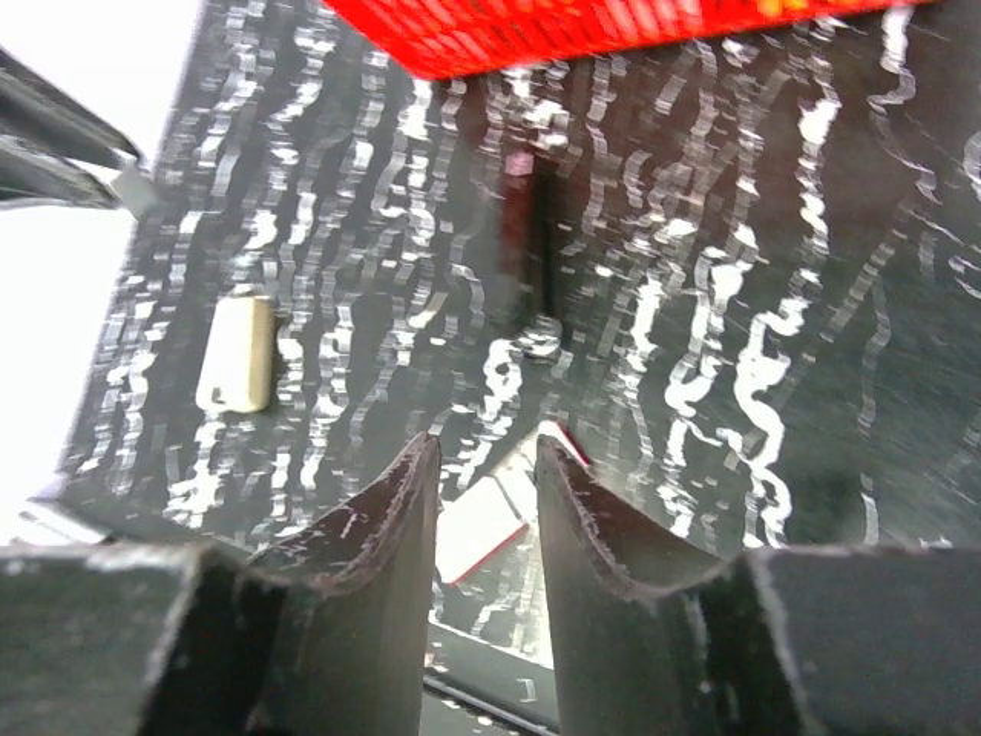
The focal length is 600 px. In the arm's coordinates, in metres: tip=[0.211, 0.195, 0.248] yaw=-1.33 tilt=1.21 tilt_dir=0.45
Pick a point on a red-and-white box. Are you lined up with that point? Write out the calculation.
Red-and-white box: at (491, 514)
Going straight down, the gripper lands at: (696, 507)
Offset right in the picture ~ -0.130 m
Offset up in the picture ~ 0.001 m
Picture right, in the arm's axes = (cos(yaw), sin(yaw)) = (cos(-1.33), sin(-1.33)) = (0.238, -0.971)
Picture up, in the arm's axes = (-sin(yaw), cos(yaw)) = (0.971, 0.238)
Move = offset right * picture right + offset up * picture up = -0.130 * (0.238, -0.971) + 0.001 * (0.971, 0.238) = (-0.030, 0.126) m
Target = tip + move = (0.211, 0.195) + (-0.030, 0.126) = (0.181, 0.321) m
Distance to move = sqrt((-0.030)**2 + 0.126**2) = 0.130 m
Lined up (within 0.02 m)? 0.130 >= 0.02, so no
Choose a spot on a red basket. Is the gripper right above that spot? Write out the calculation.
Red basket: at (615, 29)
Going straight down, the gripper lands at: (696, 507)
Offset right in the picture ~ -0.015 m
Offset up in the picture ~ 0.325 m
Picture right, in the arm's axes = (cos(yaw), sin(yaw)) = (cos(-1.33), sin(-1.33)) = (0.238, -0.971)
Picture up, in the arm's axes = (-sin(yaw), cos(yaw)) = (0.971, 0.238)
Move = offset right * picture right + offset up * picture up = -0.015 * (0.238, -0.971) + 0.325 * (0.971, 0.238) = (0.312, 0.092) m
Target = tip + move = (0.211, 0.195) + (0.312, 0.092) = (0.523, 0.287) m
Distance to move = sqrt(0.312**2 + 0.092**2) = 0.325 m
Lined up (within 0.02 m)? 0.325 >= 0.02, so no
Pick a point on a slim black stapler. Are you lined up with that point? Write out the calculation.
Slim black stapler: at (531, 244)
Going straight down, the gripper lands at: (696, 507)
Offset right in the picture ~ -0.075 m
Offset up in the picture ~ 0.165 m
Picture right, in the arm's axes = (cos(yaw), sin(yaw)) = (cos(-1.33), sin(-1.33)) = (0.238, -0.971)
Picture up, in the arm's axes = (-sin(yaw), cos(yaw)) = (0.971, 0.238)
Move = offset right * picture right + offset up * picture up = -0.075 * (0.238, -0.971) + 0.165 * (0.971, 0.238) = (0.142, 0.112) m
Target = tip + move = (0.211, 0.195) + (0.142, 0.112) = (0.353, 0.307) m
Distance to move = sqrt(0.142**2 + 0.112**2) = 0.181 m
Lined up (within 0.02 m)? 0.181 >= 0.02, so no
